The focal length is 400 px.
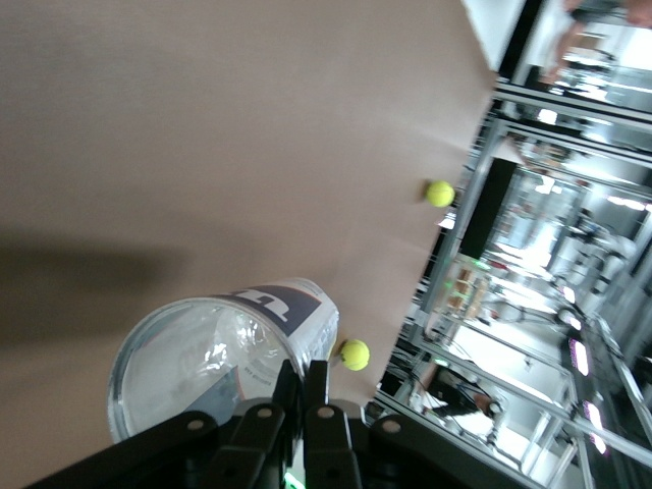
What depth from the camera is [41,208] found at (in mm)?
235

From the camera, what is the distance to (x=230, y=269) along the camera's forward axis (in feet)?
1.387

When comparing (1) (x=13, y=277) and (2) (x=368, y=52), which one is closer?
(1) (x=13, y=277)

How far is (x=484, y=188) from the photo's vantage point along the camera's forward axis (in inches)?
72.80

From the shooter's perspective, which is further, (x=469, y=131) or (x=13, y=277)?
(x=469, y=131)

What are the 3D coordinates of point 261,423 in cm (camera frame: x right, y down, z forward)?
(-1.9, 5.0, 11.3)

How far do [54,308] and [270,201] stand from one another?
231 mm

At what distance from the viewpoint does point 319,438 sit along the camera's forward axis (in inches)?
4.09

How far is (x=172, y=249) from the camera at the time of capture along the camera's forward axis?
340 millimetres

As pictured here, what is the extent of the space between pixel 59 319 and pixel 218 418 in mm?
152

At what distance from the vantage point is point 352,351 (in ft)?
2.894

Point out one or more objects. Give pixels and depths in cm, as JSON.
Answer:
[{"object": "can", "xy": [220, 350], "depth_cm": 23.0}]

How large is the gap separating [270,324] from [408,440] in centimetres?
7.9

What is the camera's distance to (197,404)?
20.2cm

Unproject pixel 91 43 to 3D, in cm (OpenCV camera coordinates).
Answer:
(-13.7, -11.8, 22.5)

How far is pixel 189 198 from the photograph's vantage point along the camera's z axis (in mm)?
335

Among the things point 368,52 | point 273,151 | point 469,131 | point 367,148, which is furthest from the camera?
point 469,131

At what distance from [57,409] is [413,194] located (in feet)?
2.562
